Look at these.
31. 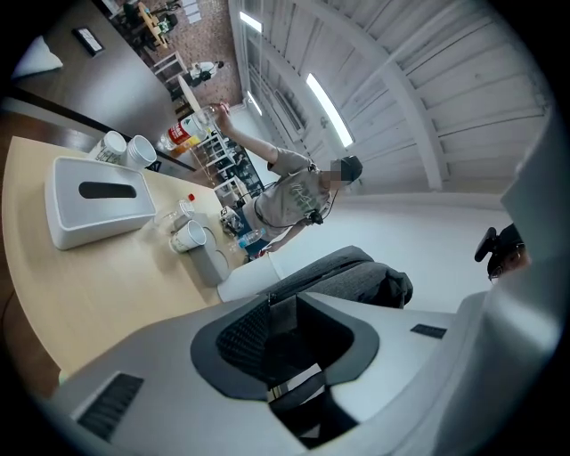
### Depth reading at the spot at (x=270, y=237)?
Approximately 106.0 cm

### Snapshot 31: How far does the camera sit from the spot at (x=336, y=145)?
Approximately 241.4 cm

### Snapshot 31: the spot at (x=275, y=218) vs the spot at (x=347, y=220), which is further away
The spot at (x=347, y=220)

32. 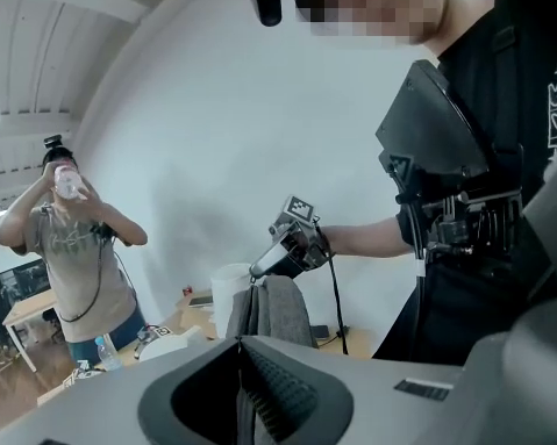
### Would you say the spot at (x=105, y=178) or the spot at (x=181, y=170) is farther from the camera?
The spot at (x=105, y=178)

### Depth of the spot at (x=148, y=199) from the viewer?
Approximately 97.3 cm

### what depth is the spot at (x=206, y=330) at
Approximately 56.5 cm

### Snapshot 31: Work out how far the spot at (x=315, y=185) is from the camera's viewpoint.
Approximately 87.1 cm

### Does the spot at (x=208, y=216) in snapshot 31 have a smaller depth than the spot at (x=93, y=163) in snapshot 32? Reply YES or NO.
YES

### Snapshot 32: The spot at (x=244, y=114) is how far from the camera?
Approximately 70.8 cm

